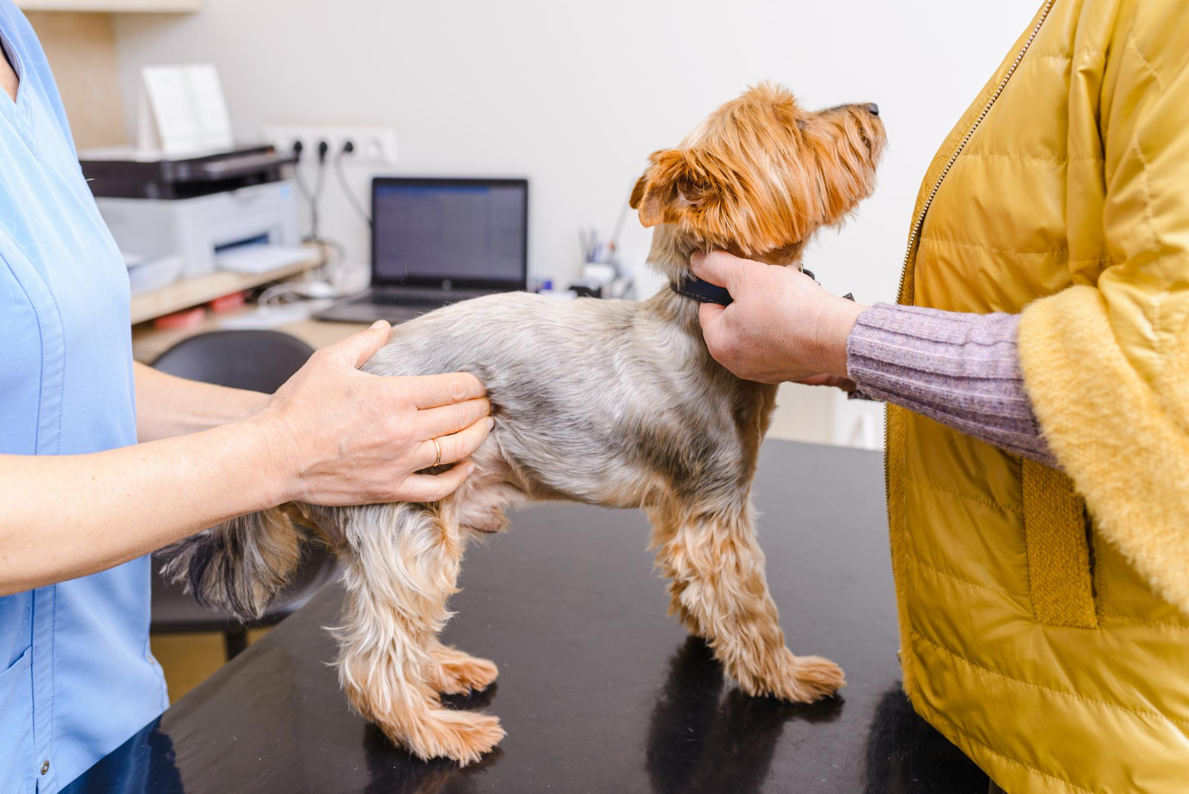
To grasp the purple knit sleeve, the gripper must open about 0.09 m.
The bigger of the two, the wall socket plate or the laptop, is the laptop.
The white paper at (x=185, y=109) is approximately 0.17 m in width.
